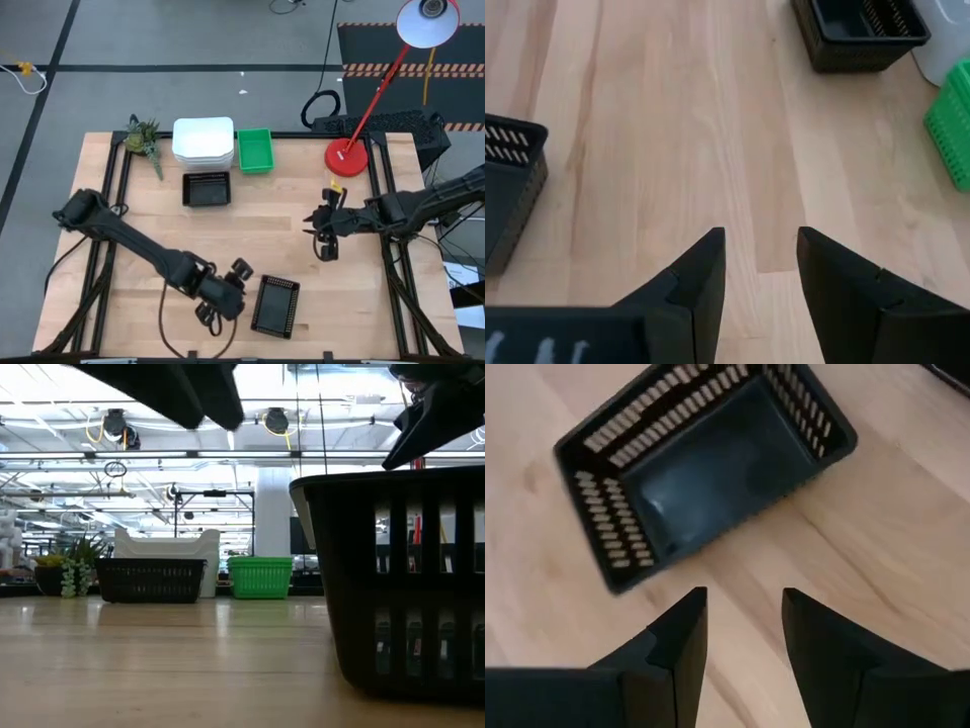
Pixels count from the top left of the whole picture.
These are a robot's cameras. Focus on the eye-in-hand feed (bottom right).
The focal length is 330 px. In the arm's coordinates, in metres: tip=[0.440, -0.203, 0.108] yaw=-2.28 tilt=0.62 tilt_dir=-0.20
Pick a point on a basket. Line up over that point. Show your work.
Basket: at (704, 460)
Going straight down, the gripper lands at: (788, 608)
Gap right in the image ≈ -0.055 m
Gap up in the image ≈ 0.107 m
Image right, in the arm's axes = (cos(yaw), sin(yaw)) = (cos(-2.28), sin(-2.28)) = (-0.651, -0.759)
Image up, in the arm's axes = (-sin(yaw), cos(yaw)) = (0.759, -0.651)
Move = gap right × image right + gap up × image up = -0.055 × (-0.651, -0.759) + 0.107 × (0.759, -0.651) = (0.117, -0.028) m
Goal = tip + move = (0.440, -0.203) + (0.117, -0.028) = (0.557, -0.231) m
Length of the move = √(0.117² + (-0.028)²) = 0.120 m
Lined up before moving (within 0.02 m)? 0.120 ≥ 0.02, so no
